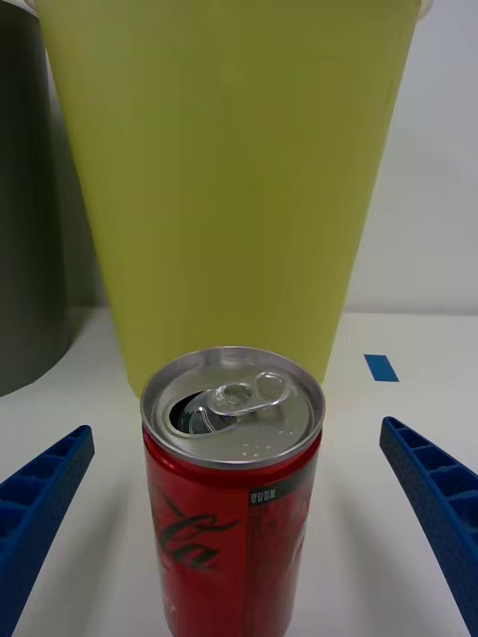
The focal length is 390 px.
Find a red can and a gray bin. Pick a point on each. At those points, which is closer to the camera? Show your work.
Red can: pixel (231, 494), depth ≈ 9.3 cm
Gray bin: pixel (30, 209), depth ≈ 24.8 cm
Comparison: 9.3 < 24.8
Answer: red can
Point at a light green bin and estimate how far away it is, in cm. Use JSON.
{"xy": [229, 179], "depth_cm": 17.2}
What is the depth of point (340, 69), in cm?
15.8
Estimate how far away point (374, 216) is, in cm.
36.8
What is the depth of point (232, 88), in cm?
15.2
